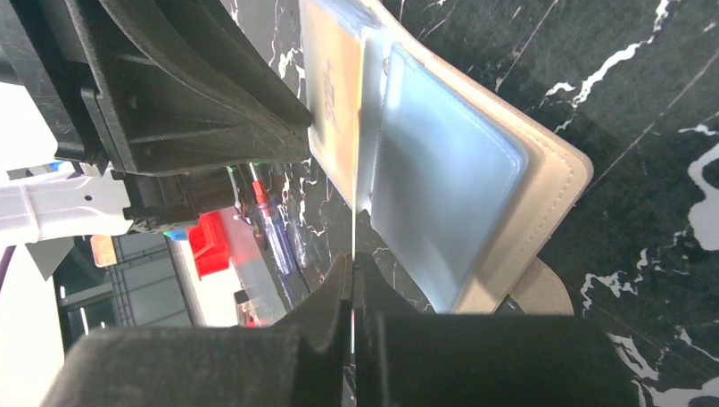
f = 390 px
Input: Estimate the distance between the camera and the surface at (667, 75).
A) 5 centimetres
B) 8 centimetres
C) 12 centimetres
Output: B
Input: From where this photo was taken, how far away is the surface at (354, 173)?
A) 12 centimetres
B) 8 centimetres
C) 27 centimetres
D) 18 centimetres
Output: D
Input: How far does the surface at (109, 90) lie from the point of view of this shot?
A) 30 centimetres
B) 14 centimetres
Output: B
Input: The surface at (223, 241) further away than the surface at (14, 310)?
A) Yes
B) No
Output: B
Input: Estimate the camera's range to the surface at (187, 93).
A) 24 centimetres
B) 16 centimetres
Output: B
Input: What's the z-distance of the surface at (86, 196) from the camera?
A) 61 centimetres
B) 40 centimetres
C) 148 centimetres
D) 95 centimetres
Output: B
Input: Quick check: how far is the surface at (86, 196) from the surface at (109, 90)?
A) 23 centimetres
B) 46 centimetres
C) 32 centimetres
D) 65 centimetres
Output: C
